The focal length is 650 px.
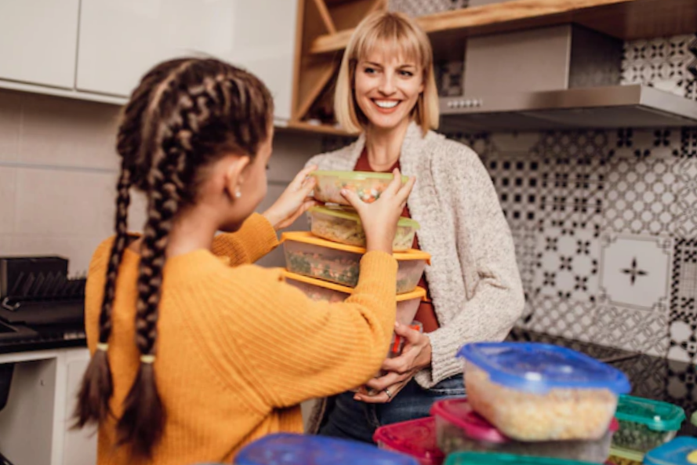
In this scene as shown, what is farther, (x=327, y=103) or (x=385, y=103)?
(x=327, y=103)

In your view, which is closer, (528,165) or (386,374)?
(386,374)

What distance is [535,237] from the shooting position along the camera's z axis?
2123 mm

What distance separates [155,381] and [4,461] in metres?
1.45

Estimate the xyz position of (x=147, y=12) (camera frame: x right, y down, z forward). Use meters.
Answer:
(-0.60, -0.66, 1.94)

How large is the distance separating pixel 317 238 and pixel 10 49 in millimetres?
1135

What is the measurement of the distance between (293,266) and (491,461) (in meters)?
0.55

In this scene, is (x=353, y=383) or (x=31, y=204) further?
(x=31, y=204)

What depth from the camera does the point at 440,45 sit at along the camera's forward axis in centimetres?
216

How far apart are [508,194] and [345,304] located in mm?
1457

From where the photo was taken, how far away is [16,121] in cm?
204

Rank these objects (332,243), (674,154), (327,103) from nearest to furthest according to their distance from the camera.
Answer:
1. (332,243)
2. (674,154)
3. (327,103)

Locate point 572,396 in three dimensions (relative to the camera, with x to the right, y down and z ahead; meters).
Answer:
(0.23, 0.17, 0.67)

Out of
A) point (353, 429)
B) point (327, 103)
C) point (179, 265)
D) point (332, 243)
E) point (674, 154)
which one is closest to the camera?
point (179, 265)

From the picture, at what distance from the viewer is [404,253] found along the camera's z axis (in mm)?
1062

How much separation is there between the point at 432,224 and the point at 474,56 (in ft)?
2.90

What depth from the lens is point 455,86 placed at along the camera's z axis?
2.34 metres

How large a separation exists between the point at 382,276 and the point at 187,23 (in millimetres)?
1462

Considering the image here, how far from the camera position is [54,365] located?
169cm

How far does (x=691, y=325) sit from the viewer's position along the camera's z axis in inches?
70.8

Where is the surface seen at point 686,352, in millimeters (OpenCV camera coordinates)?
(949, 337, 1820)

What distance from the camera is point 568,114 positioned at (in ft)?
5.56

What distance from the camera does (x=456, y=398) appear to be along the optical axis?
82 cm
